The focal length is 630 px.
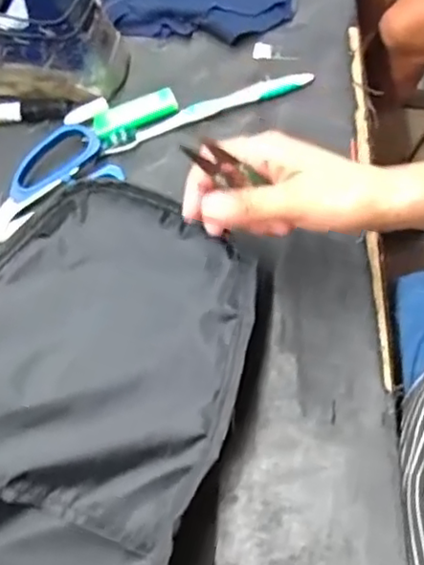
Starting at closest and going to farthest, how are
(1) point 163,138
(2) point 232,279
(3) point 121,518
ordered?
(3) point 121,518, (2) point 232,279, (1) point 163,138

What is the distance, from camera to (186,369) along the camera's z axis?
39.2 centimetres

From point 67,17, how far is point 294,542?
38.4cm

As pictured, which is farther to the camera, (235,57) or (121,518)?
(235,57)

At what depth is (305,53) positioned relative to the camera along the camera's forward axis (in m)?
0.514

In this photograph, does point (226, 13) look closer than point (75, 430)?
No

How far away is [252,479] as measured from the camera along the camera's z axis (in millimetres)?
409

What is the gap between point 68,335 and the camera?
1.336ft

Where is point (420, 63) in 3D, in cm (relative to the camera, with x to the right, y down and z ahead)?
(29.6, -31.1, 82.9)

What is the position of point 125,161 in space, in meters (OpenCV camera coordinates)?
(-0.068, -0.100, 0.504)

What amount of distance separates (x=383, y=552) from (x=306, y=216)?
0.199 m

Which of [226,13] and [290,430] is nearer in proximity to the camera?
[290,430]

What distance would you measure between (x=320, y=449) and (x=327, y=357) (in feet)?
0.193

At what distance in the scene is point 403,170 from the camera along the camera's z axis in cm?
36.4

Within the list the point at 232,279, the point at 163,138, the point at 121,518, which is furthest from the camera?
the point at 163,138

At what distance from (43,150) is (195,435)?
253 mm

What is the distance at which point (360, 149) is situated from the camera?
1.570 ft

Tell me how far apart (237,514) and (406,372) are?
0.513ft

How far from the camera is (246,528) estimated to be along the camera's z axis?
39.9 centimetres

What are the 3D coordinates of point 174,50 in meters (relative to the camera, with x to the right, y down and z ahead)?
(-0.033, -0.206, 0.533)

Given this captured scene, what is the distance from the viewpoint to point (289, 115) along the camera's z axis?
492 mm

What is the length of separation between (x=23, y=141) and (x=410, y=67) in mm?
575

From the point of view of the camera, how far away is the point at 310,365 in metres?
0.425
